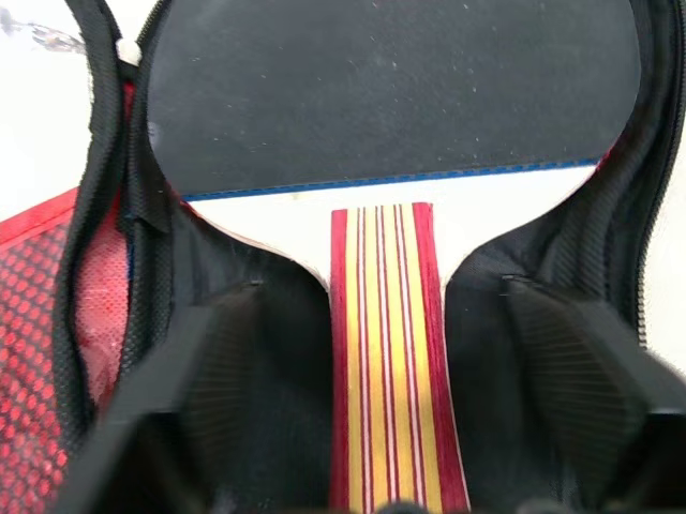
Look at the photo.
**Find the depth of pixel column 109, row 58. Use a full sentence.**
Judging by eye, pixel column 109, row 58 is 134 mm from the camera.

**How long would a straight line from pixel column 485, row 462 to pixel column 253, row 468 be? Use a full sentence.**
Pixel column 485, row 462 and pixel column 253, row 468 sit about 50 mm from each other.

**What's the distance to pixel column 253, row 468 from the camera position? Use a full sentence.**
Pixel column 253, row 468 lies at roughly 93 mm from the camera.

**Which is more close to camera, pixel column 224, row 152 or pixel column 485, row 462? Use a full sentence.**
Depth-wise, of pixel column 224, row 152 and pixel column 485, row 462, the nearer is pixel column 485, row 462.

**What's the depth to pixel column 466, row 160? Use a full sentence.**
In camera coordinates, pixel column 466, row 160 has a depth of 111 mm.

